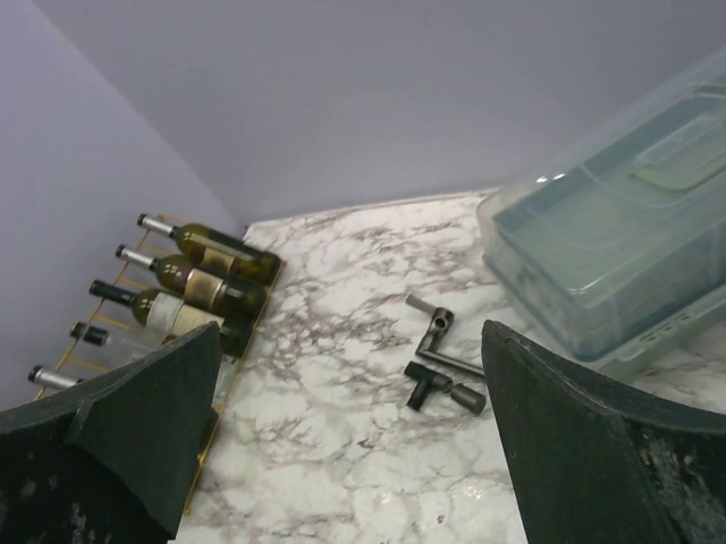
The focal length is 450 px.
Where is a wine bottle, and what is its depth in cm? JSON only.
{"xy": [157, 311], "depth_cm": 78.2}
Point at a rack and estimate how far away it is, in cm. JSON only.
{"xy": [84, 368], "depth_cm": 76.6}
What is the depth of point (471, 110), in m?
0.744
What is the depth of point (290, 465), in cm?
66.5
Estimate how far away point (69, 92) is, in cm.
83.9
